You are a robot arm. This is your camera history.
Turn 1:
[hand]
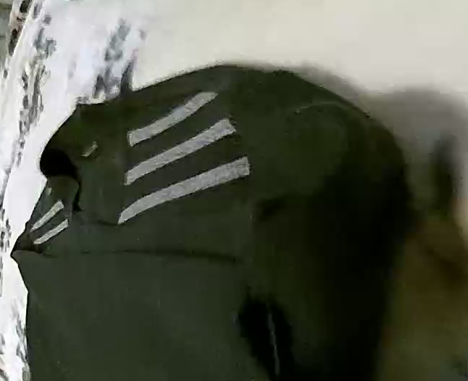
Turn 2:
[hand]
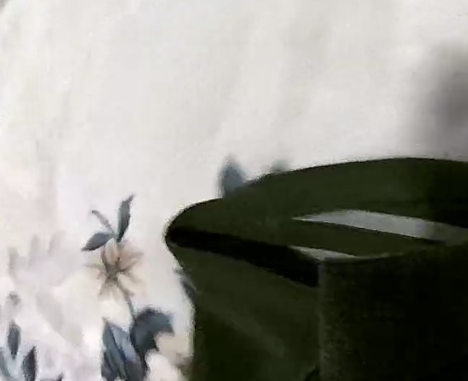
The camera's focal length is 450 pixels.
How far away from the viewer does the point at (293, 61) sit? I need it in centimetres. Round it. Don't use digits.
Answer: nineteen centimetres
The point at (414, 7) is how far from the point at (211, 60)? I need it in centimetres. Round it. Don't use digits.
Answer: ten centimetres
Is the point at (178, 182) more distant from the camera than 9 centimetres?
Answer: yes
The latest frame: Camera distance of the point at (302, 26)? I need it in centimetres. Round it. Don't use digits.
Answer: nineteen centimetres
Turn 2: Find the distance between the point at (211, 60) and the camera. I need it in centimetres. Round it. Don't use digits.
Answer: twenty-one centimetres
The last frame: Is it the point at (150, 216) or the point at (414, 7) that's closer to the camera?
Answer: the point at (414, 7)
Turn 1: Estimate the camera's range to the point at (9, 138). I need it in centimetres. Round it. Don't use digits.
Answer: seventy-five centimetres
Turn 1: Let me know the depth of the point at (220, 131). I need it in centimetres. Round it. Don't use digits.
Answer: twenty centimetres
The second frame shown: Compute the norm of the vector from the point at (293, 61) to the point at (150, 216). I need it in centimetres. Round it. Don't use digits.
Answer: nine centimetres
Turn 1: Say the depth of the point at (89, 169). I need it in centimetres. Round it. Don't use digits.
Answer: thirty-six centimetres
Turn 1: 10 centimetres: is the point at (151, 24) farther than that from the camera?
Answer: yes
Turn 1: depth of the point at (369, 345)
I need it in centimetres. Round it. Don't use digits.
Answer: thirteen centimetres
